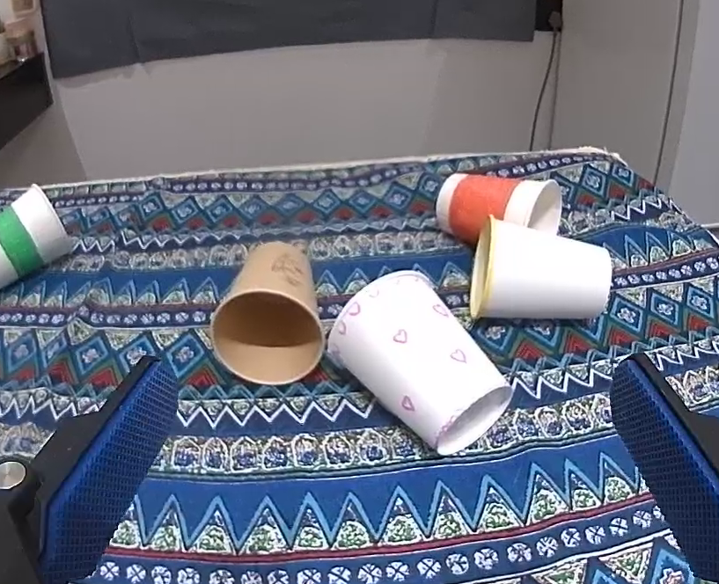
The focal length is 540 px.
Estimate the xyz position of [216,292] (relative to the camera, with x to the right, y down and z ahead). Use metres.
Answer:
(-0.114, 0.002, 0.425)

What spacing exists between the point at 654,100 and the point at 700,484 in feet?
3.130

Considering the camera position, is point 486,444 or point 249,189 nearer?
point 486,444

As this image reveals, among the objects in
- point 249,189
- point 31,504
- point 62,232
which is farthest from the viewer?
point 249,189

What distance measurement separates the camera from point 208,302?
16.29 inches

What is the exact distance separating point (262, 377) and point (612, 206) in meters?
0.381

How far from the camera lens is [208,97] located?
1159mm

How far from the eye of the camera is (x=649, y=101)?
0.829 metres

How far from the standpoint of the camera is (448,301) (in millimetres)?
408

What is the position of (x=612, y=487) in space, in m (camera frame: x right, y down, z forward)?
(0.138, 0.114, 0.265)

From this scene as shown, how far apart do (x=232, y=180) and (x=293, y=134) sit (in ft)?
2.314

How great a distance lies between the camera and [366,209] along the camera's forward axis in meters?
0.522

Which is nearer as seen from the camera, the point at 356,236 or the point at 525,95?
the point at 356,236

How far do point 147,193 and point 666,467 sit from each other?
577 millimetres

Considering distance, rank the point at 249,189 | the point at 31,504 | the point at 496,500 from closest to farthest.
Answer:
1. the point at 31,504
2. the point at 496,500
3. the point at 249,189

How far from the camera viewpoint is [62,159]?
1216 millimetres

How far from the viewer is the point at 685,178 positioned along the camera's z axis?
2.662 feet

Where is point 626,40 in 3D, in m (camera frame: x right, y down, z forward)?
(0.514, -0.468, 0.863)

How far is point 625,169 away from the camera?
0.546 metres

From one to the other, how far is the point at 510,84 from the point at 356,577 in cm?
121.1

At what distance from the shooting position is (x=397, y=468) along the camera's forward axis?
11.49 inches

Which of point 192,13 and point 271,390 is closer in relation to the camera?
point 271,390

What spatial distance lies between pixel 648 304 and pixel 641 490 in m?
0.176
